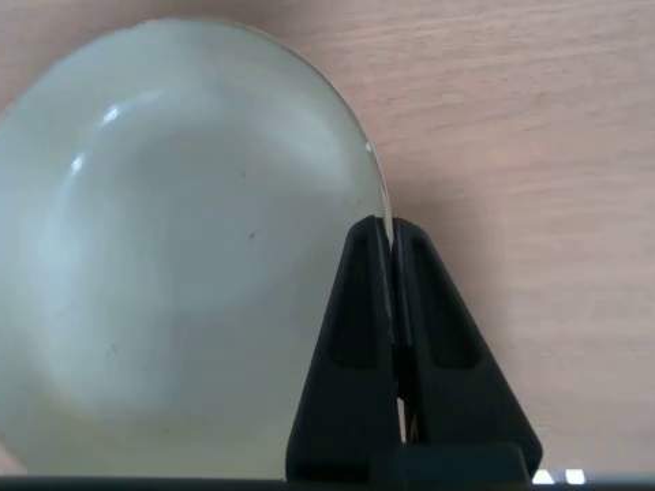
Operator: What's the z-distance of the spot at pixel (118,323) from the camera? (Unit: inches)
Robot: Approximately 7.1 inches.
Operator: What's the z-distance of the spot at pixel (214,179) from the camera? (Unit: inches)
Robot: Approximately 6.8 inches.
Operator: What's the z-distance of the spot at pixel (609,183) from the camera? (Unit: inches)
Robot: Approximately 6.8 inches.
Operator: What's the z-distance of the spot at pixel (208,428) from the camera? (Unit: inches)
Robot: Approximately 6.7 inches.
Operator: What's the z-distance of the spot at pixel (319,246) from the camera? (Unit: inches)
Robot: Approximately 6.3 inches.
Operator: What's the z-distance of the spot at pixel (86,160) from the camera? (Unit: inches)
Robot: Approximately 7.1 inches.
